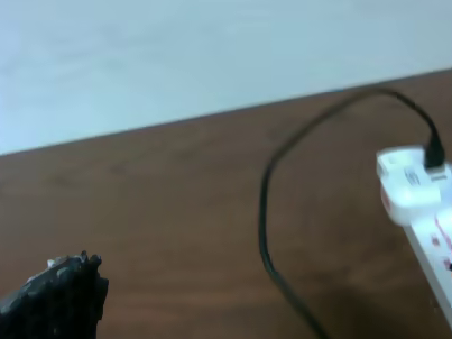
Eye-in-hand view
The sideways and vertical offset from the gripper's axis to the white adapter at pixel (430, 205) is 0.136 metres right and 0.101 metres down.
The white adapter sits 0.308 metres from the camera.
